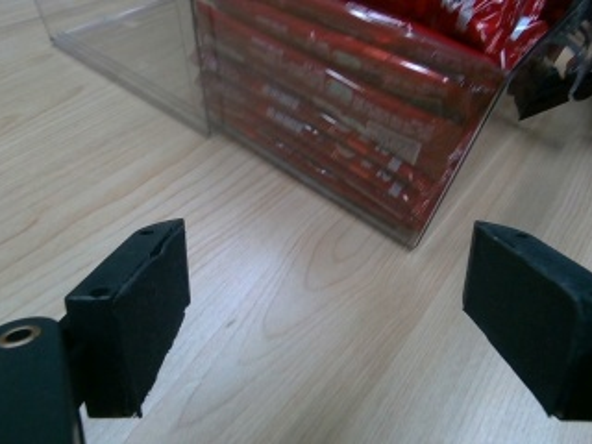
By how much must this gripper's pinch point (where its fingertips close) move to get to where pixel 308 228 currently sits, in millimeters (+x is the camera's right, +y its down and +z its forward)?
(-1, -4, 94)

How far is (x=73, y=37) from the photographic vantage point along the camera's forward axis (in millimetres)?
303

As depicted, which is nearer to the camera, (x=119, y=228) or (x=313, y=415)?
(x=313, y=415)

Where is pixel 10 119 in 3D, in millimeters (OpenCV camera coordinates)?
(-183, -66, 251)

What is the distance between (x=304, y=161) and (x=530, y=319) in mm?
157

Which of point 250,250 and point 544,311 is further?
point 250,250

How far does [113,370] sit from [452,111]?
13.7 centimetres

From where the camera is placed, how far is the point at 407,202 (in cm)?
18.5

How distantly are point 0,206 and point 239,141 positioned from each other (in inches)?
5.22

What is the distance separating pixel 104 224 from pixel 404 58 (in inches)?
6.27

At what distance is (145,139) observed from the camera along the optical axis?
0.246 metres

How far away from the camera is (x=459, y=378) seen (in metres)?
0.161

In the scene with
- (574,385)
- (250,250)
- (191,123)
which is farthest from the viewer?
(191,123)

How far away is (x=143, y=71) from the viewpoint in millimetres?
277

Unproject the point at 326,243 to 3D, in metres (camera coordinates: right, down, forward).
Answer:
(0.015, 0.011, 0.202)

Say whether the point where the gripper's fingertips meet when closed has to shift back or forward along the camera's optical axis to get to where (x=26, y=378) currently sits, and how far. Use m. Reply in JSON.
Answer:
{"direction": "back", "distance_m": 0.061}

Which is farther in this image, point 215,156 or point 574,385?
point 215,156

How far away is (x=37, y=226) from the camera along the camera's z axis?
0.197 metres

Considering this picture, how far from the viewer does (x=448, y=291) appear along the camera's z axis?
188 mm

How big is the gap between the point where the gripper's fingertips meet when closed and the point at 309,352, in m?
0.068

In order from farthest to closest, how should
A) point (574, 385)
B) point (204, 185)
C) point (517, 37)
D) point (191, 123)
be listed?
point (191, 123) → point (204, 185) → point (517, 37) → point (574, 385)

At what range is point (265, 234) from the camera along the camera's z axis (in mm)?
203

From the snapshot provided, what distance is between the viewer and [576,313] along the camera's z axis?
0.211 feet

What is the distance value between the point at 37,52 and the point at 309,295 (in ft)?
0.963

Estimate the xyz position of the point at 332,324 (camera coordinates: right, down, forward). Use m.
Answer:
(0.015, 0.044, 0.173)

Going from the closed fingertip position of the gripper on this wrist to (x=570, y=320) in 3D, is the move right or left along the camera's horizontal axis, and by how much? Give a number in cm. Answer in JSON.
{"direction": "right", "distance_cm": 3.7}

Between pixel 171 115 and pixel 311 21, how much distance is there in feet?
0.425
